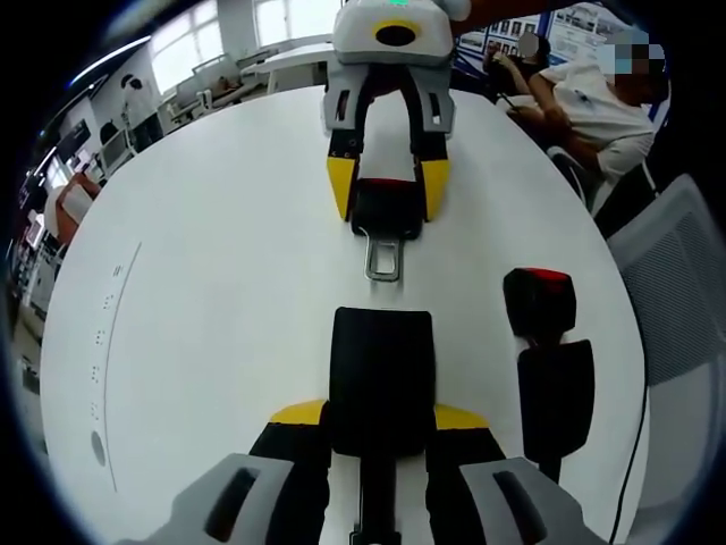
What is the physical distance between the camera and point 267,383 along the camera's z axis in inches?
5.05

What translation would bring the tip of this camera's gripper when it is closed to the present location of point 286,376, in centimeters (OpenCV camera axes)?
(-5.5, -0.9, 1.5)

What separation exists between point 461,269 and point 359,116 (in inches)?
5.44

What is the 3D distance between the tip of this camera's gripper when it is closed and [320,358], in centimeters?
4.5

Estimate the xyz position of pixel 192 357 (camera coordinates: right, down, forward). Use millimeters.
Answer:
(-128, 46, 132)

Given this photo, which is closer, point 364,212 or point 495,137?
point 364,212

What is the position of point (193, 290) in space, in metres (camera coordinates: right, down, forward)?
(-0.145, -0.002, 0.156)

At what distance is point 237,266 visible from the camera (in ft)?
0.542

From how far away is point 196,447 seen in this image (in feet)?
0.340

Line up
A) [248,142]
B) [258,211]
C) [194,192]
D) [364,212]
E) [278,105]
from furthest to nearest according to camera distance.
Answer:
[278,105], [248,142], [194,192], [258,211], [364,212]

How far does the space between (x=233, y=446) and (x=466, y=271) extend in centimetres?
19.8

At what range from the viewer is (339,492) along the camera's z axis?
100 mm

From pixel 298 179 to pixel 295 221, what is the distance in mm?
59

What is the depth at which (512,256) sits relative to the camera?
172 mm

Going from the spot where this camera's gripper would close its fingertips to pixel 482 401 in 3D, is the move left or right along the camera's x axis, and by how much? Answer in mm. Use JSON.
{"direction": "right", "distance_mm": 63}

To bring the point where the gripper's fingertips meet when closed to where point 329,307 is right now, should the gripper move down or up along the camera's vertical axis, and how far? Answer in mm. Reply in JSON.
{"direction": "up", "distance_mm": 50}

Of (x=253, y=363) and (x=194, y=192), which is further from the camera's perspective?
(x=194, y=192)

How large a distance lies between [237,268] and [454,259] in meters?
0.164

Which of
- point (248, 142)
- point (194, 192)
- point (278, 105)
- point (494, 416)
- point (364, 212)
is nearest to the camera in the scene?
point (494, 416)

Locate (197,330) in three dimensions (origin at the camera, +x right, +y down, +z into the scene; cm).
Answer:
(-12.8, 2.8, 14.1)

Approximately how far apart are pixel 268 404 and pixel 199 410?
2.20 inches

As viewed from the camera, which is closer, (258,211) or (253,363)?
(253,363)

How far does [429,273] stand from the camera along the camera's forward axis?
16.3 cm

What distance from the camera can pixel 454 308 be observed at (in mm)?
152

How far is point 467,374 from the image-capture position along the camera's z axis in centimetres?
13.2

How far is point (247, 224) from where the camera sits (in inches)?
7.27

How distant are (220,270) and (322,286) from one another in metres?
0.089
